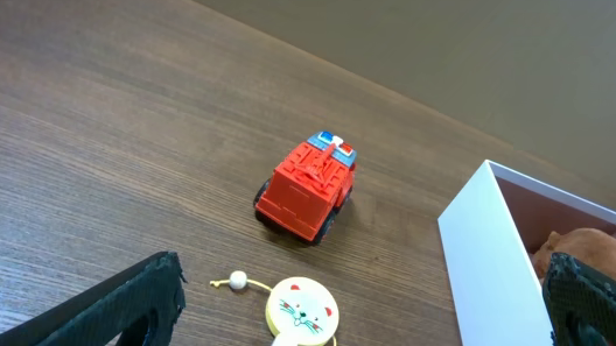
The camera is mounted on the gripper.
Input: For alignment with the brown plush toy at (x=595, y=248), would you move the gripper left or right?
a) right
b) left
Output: a
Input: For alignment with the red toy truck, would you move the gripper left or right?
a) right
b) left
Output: b
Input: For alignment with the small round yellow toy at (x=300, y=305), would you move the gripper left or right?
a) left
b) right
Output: a
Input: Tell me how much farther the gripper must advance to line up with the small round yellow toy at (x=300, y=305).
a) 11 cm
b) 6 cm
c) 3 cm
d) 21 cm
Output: a
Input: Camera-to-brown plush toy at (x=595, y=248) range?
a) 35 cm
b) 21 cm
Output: a
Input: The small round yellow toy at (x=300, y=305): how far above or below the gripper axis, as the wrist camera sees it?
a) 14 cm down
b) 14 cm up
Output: a
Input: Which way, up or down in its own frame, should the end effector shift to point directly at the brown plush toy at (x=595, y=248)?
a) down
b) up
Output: a
